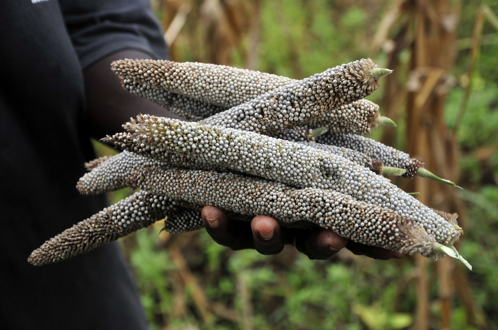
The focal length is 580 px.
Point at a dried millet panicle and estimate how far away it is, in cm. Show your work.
Pixel: (277, 164)
Edge pixels: (125, 125), (458, 231)
Span in the image = √((458 - 125)² + (231 - 125)²) = 349 px
Actual span ≈ 20.5 cm
Distance from the camera = focal length · actual span / span in the image = 580 · 20.5 / 349 = 34.1 cm
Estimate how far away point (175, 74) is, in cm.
36.3
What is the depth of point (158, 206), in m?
0.373
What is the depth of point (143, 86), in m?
0.372
